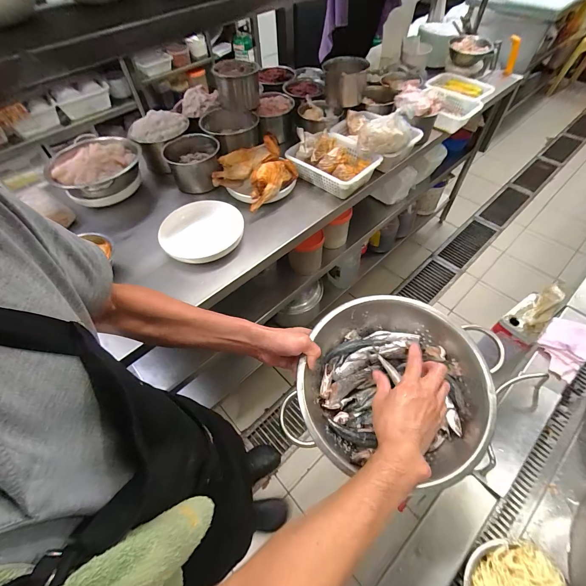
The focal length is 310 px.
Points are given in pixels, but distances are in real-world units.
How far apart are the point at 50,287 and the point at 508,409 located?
766 mm

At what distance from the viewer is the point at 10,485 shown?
0.561 ft

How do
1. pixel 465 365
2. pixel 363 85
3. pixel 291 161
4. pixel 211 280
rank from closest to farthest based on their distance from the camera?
pixel 465 365 → pixel 211 280 → pixel 291 161 → pixel 363 85

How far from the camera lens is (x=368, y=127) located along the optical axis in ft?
2.880

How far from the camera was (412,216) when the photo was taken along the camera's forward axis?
1643 mm

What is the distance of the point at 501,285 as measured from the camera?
161.2 cm

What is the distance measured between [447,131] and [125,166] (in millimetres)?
1069

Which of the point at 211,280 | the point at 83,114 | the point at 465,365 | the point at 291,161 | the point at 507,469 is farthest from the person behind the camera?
the point at 83,114

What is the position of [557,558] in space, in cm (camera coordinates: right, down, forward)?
(44.9, 45.2, 52.0)

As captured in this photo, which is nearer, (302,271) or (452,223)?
(302,271)

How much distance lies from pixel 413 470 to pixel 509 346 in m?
1.054

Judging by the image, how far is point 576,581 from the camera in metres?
0.478

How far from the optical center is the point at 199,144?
3.125 ft

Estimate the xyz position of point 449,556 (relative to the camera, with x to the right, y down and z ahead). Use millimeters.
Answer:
(244, 409, 475)

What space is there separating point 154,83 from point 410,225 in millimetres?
1723

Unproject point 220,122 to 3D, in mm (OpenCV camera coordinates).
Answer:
(-246, -578, 1038)

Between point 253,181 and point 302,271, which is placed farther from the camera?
point 302,271

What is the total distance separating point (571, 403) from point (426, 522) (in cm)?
43.0

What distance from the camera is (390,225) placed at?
141.5cm

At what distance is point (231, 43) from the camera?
1893 millimetres

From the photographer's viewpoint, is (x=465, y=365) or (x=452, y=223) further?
(x=452, y=223)

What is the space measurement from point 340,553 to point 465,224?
6.581 ft

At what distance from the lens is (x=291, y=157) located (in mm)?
917
